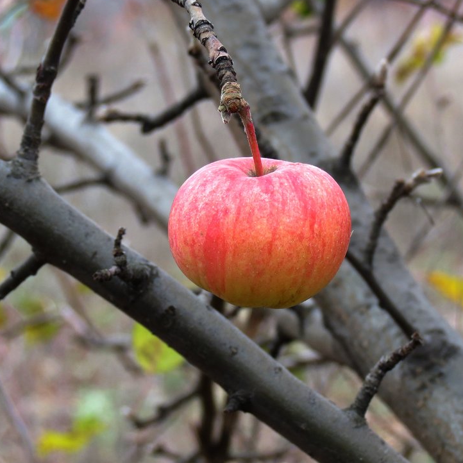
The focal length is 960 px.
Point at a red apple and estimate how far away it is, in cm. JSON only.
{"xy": [260, 231], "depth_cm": 32.9}
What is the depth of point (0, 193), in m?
0.384
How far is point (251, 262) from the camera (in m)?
0.332
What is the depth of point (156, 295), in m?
0.397
